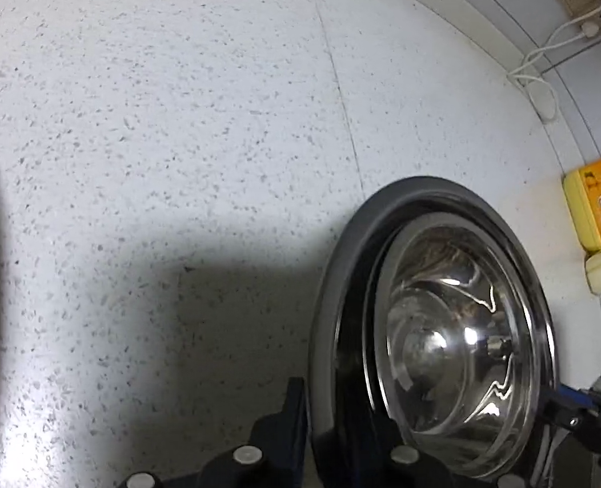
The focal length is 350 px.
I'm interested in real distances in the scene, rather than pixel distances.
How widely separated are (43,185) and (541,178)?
525 mm

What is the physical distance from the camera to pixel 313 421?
0.300 feet

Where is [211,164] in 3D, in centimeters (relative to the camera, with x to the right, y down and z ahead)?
(-4.0, -3.6, 15.1)

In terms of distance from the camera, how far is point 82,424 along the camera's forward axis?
90mm

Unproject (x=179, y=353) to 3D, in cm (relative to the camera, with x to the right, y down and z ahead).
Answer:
(-4.5, 3.8, 11.7)

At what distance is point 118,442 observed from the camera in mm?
94

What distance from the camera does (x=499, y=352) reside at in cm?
16.1

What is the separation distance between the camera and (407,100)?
25.9 cm

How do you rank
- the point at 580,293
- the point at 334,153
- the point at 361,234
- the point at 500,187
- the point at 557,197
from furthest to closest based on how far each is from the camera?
the point at 557,197, the point at 580,293, the point at 500,187, the point at 334,153, the point at 361,234

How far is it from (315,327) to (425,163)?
7.07 inches

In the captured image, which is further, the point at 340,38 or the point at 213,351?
the point at 340,38

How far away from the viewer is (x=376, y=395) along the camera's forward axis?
0.098 meters

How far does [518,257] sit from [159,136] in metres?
0.193

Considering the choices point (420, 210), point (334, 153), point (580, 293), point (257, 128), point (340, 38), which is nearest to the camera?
point (420, 210)

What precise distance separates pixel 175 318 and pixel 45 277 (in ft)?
0.173

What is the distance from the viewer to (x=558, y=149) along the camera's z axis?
523 mm

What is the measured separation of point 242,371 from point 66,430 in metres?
0.072

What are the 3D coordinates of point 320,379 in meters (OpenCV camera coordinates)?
(0.006, 0.039, 0.097)

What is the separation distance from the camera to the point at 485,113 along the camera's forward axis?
1.155 ft

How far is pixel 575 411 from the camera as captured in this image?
0.124 m

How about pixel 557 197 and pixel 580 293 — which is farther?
pixel 557 197

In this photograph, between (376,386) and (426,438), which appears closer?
(376,386)

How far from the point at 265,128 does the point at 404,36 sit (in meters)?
0.249
